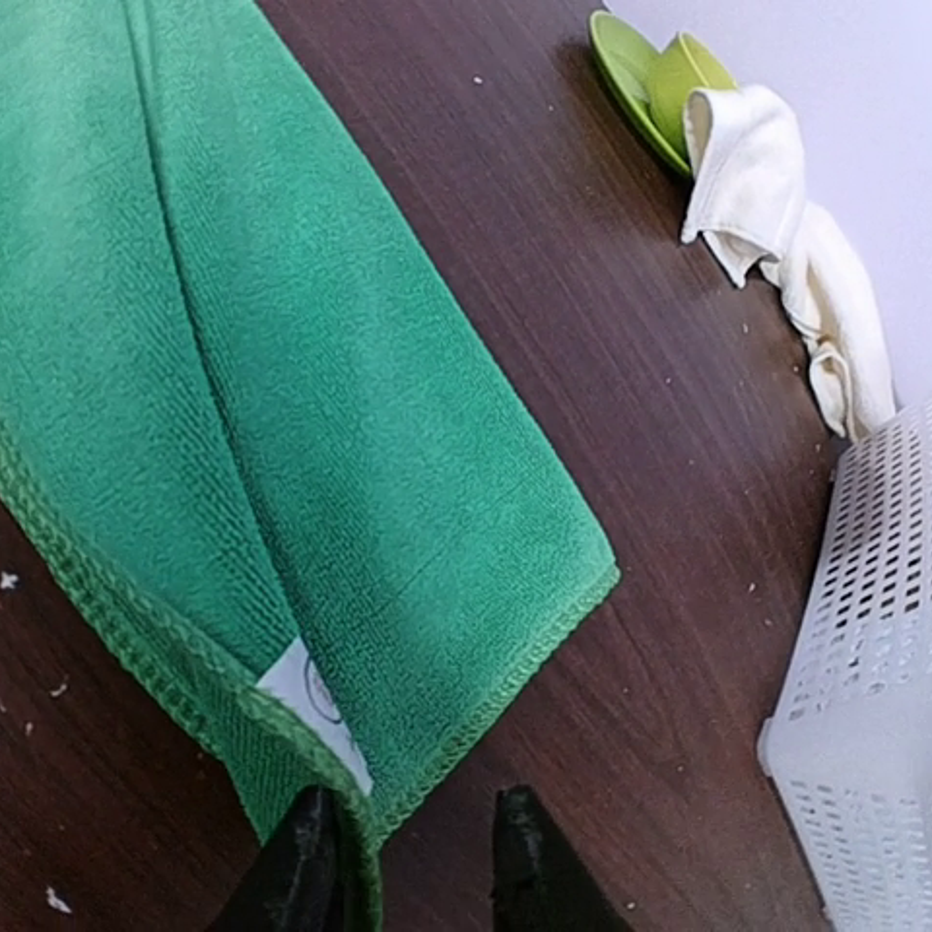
**Question:** which way does the white basket at (888, 742) need to move to get to the green towel at (214, 377)? left or right?
**Answer:** left

**Question:** which way does the white label need to move to get to the green bowl at (684, 68)? left or right?
**Answer:** right

**Question:** Which direction, right or left, would a robot push the cream-white cloth towel at (754, 214) to get it to the white label?
**Answer:** left

**Question:** Relative to the cream-white cloth towel at (754, 214), is the white label farther from or closer to the camera?
**Answer:** closer

**Question:** Does the green bowl at (684, 68) have to move farther from or closer to the camera to get to the white label?
**Answer:** closer

